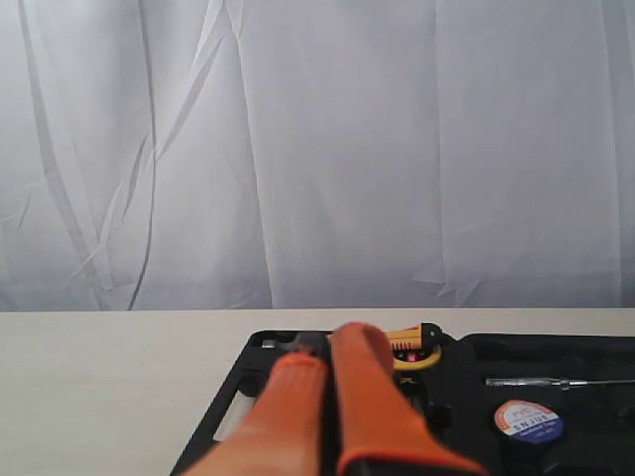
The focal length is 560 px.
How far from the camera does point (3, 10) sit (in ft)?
2.554

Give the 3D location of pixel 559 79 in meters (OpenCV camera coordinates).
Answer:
(0.282, -0.186, 0.649)

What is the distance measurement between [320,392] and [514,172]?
2.151ft

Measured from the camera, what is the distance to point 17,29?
78.3 cm

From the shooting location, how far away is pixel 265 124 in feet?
2.461

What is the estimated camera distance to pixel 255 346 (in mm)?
608

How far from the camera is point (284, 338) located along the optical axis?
624 millimetres

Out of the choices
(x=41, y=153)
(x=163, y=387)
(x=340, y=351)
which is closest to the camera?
(x=340, y=351)

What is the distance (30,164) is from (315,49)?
0.469 meters

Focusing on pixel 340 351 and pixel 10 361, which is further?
pixel 10 361

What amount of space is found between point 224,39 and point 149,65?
11.5 centimetres

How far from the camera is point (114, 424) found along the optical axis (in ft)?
1.706

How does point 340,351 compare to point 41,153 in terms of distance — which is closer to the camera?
point 340,351

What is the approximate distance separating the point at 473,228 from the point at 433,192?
0.070 metres

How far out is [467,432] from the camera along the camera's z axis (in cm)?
44.0

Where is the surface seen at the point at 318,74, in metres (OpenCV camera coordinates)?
(0.001, -0.208, 0.712)

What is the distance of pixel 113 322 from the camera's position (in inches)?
28.45

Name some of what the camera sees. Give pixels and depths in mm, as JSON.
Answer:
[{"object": "open case", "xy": [215, 427], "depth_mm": 488}]
